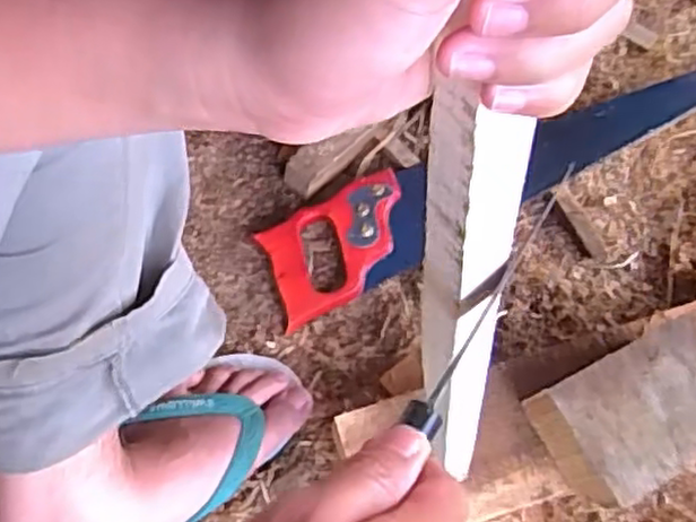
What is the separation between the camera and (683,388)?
502 millimetres

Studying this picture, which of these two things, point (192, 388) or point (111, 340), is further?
point (192, 388)

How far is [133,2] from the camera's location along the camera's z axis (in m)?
0.207

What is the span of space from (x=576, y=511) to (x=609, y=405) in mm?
124

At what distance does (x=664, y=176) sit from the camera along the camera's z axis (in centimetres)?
70.8

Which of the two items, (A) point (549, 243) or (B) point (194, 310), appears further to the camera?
(A) point (549, 243)

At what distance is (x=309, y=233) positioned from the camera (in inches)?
26.75

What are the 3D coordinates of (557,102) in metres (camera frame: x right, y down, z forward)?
(0.058, -0.044, 0.219)

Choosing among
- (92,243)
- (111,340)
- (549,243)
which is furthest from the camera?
(549,243)

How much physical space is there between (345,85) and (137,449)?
40.8cm

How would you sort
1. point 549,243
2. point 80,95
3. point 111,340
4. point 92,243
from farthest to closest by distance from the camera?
point 549,243
point 111,340
point 92,243
point 80,95

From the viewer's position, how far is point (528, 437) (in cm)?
55.0

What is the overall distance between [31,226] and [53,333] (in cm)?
6.6

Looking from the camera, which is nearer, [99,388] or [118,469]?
[99,388]

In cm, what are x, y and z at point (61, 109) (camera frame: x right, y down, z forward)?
(-8.6, -4.6, 23.3)

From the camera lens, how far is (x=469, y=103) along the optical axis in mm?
232

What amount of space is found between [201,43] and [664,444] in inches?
16.06

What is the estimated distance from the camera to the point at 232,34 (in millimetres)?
199

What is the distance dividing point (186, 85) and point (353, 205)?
460 millimetres

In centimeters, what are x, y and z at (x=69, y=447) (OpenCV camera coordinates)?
(-16.3, 10.9, 45.2)

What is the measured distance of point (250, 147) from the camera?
0.713m

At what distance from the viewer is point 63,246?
15.18 inches

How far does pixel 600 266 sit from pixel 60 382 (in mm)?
441
